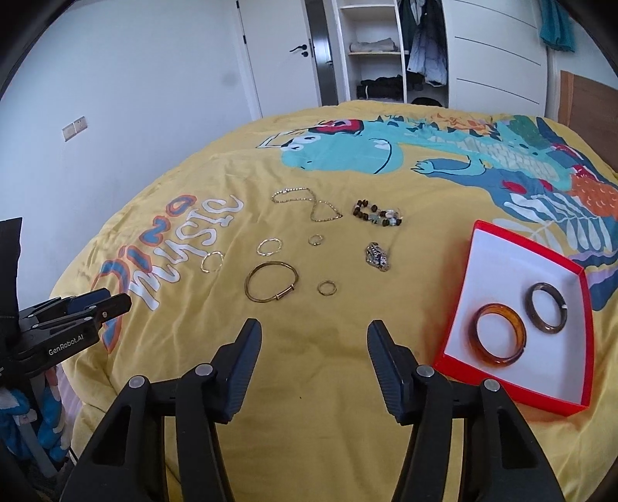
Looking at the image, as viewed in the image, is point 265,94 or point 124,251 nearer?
point 124,251

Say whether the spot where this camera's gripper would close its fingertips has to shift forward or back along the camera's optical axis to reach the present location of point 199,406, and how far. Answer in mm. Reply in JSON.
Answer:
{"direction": "back", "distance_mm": 74}

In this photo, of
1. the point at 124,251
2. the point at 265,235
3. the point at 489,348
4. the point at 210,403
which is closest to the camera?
the point at 210,403

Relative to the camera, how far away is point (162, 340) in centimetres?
24.2

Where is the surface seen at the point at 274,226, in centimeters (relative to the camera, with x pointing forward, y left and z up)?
(37.9, 6.5, 6.0)

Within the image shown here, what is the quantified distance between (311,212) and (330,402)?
0.291 meters

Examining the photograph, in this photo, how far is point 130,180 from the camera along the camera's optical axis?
114.8 cm

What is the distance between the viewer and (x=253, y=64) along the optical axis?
1635mm

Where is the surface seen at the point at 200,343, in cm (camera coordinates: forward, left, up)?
(23.7, 12.9, -9.1)

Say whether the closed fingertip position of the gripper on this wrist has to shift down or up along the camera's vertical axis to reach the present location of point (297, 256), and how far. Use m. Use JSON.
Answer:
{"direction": "up", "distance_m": 0.046}

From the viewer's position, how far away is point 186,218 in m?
0.436

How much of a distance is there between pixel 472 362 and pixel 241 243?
34.5cm

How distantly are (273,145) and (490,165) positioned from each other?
24.71 inches

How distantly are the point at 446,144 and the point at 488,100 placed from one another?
104.1 centimetres

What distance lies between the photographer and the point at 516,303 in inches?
8.19

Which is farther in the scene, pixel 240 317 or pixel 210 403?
pixel 240 317

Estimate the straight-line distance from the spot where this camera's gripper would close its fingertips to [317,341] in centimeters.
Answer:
10.8

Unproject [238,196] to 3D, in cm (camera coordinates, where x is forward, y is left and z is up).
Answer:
(46.2, 15.6, 13.9)

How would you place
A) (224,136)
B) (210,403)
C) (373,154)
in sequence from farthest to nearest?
(224,136) → (373,154) → (210,403)

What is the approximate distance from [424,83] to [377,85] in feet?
1.090

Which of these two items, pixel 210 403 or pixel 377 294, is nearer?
pixel 210 403

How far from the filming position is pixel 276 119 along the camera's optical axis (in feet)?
3.345

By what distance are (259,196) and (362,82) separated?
5.045 ft

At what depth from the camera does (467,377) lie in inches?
6.24

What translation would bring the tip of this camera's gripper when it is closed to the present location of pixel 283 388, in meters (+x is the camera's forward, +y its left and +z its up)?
(0.068, 0.030, -0.078)

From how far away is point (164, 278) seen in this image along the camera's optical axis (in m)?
0.313

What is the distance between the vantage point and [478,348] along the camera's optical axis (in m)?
0.184
